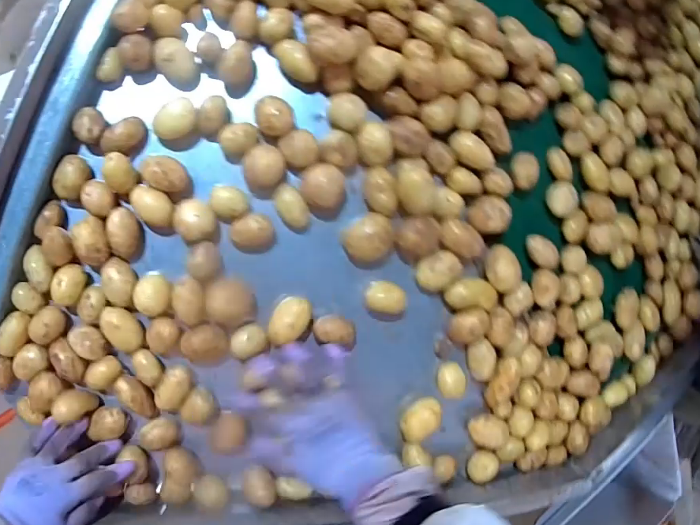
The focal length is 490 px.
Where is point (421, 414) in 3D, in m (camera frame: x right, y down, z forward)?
(0.088, 0.171, 0.538)

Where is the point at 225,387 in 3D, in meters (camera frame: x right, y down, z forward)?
(-0.138, 0.141, 0.521)

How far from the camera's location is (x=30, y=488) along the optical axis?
1.244 ft

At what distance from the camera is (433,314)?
0.560 metres

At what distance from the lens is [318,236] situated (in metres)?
0.536

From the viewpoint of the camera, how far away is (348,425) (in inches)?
19.07

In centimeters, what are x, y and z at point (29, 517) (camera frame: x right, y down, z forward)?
(-31.0, 26.0, 36.1)

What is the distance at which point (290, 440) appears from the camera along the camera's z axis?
48.8cm

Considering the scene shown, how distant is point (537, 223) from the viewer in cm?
58.2

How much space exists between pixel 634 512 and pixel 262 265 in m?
0.992

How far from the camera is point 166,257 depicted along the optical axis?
500 millimetres

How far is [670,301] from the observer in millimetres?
620

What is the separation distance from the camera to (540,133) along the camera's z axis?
0.569m
